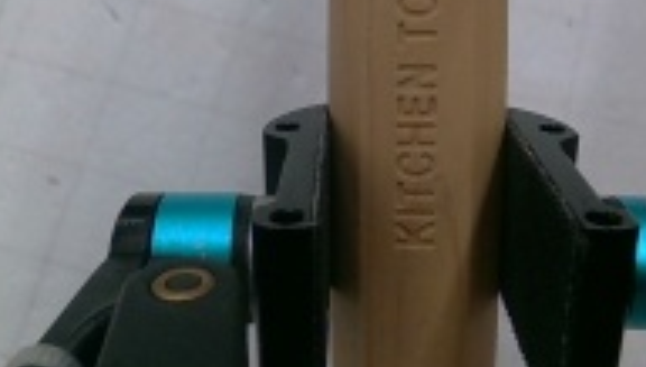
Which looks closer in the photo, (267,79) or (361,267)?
(361,267)

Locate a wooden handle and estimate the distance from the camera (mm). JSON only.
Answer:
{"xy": [418, 65], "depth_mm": 80}

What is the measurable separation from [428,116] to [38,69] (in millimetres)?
110

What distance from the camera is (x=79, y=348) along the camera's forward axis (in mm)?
70

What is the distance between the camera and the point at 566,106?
0.501 feet

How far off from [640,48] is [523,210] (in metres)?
0.093

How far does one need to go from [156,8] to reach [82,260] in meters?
0.057

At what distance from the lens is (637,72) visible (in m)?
0.154

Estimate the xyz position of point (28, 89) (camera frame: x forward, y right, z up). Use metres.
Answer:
(0.159, -0.064, 0.021)

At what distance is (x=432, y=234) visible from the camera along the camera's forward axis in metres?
0.082

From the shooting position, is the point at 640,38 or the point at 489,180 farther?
the point at 640,38

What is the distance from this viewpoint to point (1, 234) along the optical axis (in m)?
0.153

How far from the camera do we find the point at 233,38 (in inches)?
6.28

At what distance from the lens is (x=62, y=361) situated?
6.8 centimetres

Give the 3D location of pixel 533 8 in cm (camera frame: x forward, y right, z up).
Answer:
(15.8, 4.6, 3.9)

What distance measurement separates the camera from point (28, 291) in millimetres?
150
